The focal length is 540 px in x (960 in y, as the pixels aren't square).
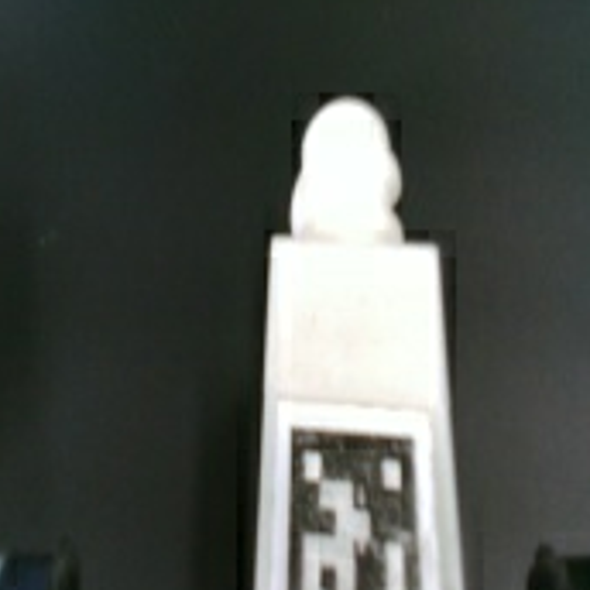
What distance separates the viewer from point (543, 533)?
0.114 m

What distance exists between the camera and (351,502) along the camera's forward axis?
83mm

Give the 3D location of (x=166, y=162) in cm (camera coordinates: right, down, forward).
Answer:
(-3.5, -2.0, 14.5)

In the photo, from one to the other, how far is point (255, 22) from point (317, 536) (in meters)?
0.106

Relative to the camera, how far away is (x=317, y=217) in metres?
0.113

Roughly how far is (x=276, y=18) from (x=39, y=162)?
0.071m

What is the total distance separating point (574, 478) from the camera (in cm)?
11.8

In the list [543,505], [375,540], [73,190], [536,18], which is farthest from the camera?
[536,18]

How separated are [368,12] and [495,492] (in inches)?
3.46

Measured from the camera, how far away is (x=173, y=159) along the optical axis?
14.5 cm

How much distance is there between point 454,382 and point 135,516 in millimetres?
73

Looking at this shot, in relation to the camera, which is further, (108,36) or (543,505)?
(108,36)

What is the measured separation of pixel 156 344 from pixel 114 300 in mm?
13

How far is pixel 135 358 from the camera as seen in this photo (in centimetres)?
12.6

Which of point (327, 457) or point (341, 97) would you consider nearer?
point (327, 457)

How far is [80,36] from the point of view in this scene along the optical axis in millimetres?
161

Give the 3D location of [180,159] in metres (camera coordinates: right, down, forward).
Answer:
(-0.031, -0.021, 0.145)

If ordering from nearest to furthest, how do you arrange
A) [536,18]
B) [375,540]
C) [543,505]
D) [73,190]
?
[375,540]
[543,505]
[73,190]
[536,18]

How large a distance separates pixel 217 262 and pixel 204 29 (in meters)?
0.049

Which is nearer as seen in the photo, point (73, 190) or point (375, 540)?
point (375, 540)

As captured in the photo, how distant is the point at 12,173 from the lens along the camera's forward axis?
5.65 inches

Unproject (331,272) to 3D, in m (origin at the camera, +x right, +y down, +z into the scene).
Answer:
(0.006, -0.002, 0.097)

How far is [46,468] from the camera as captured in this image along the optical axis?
0.117 m
